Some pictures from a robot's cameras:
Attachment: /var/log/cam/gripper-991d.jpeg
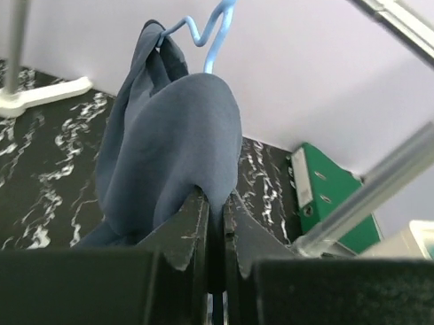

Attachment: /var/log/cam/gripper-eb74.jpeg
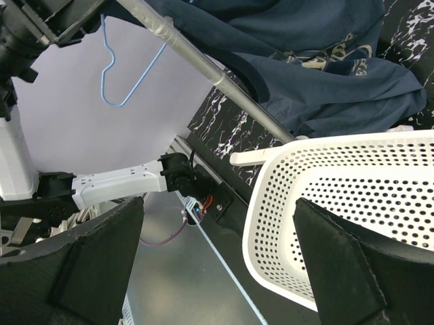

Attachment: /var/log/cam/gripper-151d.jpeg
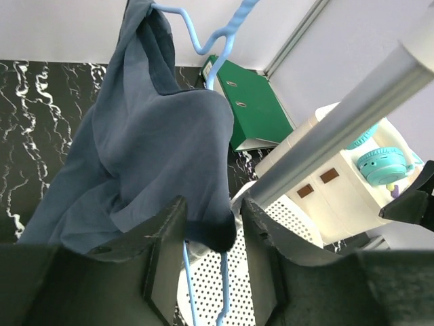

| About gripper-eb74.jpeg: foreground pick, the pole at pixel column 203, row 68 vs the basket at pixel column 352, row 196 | pole |
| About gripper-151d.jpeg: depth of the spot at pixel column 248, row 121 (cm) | 74.4 |
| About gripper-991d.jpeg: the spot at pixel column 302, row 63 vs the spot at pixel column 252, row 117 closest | spot at pixel column 302, row 63 |
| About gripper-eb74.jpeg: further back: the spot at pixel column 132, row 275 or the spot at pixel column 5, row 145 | spot at pixel column 132, row 275 |
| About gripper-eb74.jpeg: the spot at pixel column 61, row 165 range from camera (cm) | 80.4 |
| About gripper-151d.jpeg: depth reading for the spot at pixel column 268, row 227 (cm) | 9.7 |
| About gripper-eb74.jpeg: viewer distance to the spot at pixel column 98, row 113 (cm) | 78.5 |
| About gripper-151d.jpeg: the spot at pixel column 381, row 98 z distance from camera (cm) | 11.3 |
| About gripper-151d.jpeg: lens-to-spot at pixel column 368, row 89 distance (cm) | 11.6 |
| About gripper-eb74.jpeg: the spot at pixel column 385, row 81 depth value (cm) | 43.1 |
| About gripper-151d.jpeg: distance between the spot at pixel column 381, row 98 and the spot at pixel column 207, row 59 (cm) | 83.9 |
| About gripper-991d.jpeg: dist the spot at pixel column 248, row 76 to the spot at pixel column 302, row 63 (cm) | 13.6 |
